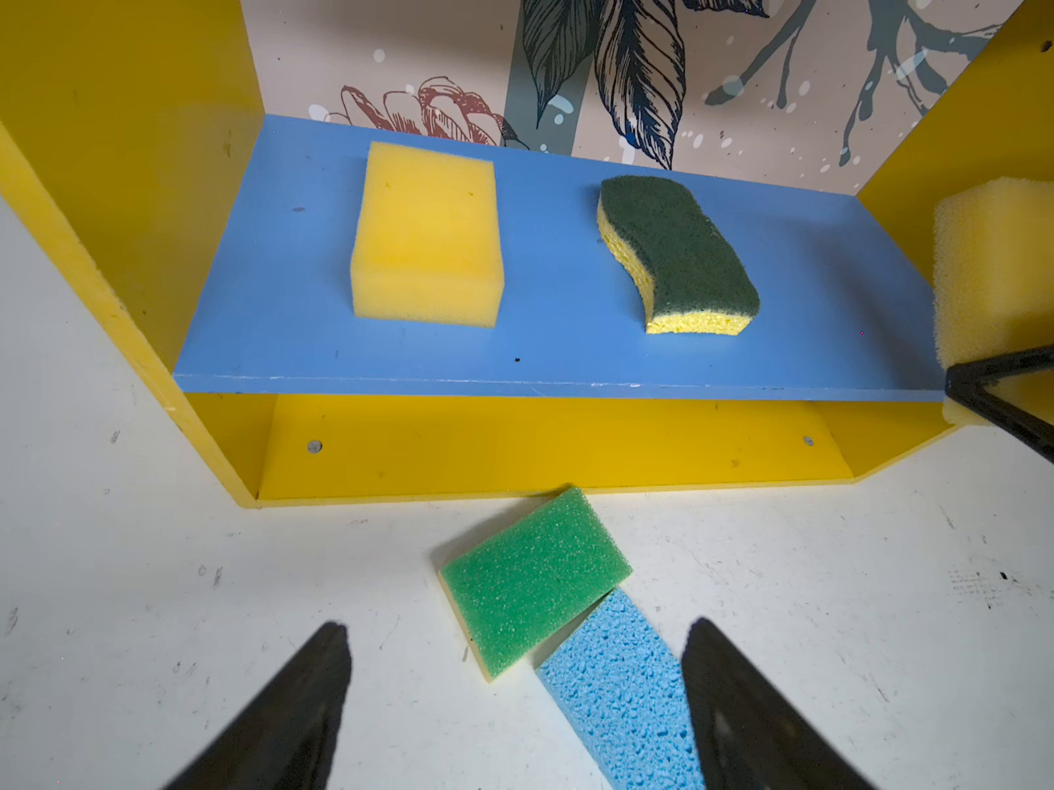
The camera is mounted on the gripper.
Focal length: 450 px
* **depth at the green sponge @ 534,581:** 29.0 cm
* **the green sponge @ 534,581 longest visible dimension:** 11.5 cm
